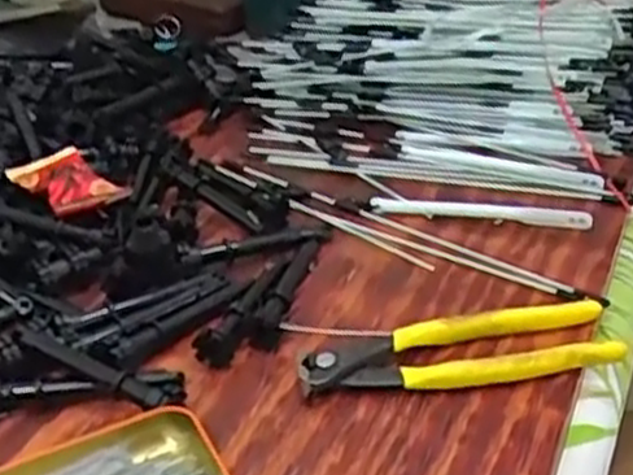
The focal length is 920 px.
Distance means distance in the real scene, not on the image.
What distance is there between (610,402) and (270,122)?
37.0cm

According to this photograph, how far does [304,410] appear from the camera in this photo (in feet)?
1.501

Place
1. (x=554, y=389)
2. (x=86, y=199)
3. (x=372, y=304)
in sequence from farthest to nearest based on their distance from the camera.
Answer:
(x=86, y=199) > (x=372, y=304) > (x=554, y=389)

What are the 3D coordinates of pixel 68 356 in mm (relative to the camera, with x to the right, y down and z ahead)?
(-121, 59, 475)

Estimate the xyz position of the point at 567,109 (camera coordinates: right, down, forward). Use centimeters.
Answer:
(19.2, -9.9, 68.6)

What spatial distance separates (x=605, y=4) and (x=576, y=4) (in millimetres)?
32

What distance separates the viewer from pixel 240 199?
2.044 feet

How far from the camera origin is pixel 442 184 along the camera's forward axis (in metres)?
0.632

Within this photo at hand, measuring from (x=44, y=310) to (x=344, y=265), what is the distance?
0.552ft

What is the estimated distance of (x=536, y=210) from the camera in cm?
58.1

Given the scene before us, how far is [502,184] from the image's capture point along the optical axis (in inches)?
24.90

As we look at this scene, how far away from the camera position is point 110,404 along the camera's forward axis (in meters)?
0.470

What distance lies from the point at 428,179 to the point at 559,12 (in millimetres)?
213

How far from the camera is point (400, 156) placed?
670 mm

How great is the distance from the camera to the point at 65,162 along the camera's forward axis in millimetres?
616

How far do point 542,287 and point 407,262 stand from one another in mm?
83

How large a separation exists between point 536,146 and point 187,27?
42.6 cm

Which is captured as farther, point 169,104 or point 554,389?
point 169,104

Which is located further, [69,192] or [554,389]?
[69,192]

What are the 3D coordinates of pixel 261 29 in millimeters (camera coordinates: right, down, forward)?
(-52, -203, 911)

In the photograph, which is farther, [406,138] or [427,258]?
[406,138]

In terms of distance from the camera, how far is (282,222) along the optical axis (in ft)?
1.982

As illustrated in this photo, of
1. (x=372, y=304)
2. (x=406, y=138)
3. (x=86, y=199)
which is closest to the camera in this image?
(x=372, y=304)
